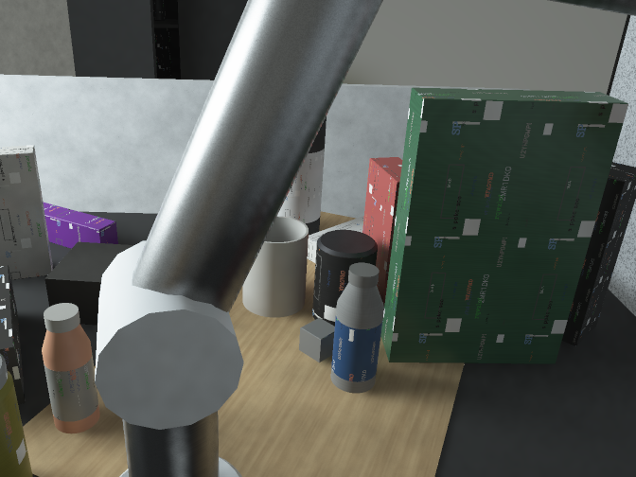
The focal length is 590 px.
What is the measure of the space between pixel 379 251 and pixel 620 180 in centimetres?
27.7

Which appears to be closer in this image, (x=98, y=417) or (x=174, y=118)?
(x=98, y=417)

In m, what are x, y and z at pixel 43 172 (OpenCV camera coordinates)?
(-0.572, -0.137, 1.193)

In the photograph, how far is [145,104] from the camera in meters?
1.147

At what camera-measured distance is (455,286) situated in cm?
65.1

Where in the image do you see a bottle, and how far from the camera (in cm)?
(69, 370), 52.3 cm

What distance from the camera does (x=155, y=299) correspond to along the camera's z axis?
1.105 ft

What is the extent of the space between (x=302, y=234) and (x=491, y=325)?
0.257m

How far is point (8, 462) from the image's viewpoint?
0.445 meters

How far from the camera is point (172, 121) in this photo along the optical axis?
3.822 feet

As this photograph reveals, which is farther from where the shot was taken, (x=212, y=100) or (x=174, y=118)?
(x=174, y=118)

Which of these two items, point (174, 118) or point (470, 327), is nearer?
point (470, 327)

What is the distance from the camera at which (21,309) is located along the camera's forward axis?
0.740 metres

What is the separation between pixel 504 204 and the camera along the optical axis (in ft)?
2.015

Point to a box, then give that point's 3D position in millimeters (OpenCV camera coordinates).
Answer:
(8, 209), at (-415, -39, 763)

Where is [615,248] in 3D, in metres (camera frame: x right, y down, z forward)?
(0.350, 0.012, 0.724)

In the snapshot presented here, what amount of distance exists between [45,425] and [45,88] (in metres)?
0.783

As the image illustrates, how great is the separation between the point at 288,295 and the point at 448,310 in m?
0.201

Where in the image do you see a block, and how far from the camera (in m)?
(317, 340), 0.670 m

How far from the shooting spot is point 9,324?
1.939ft
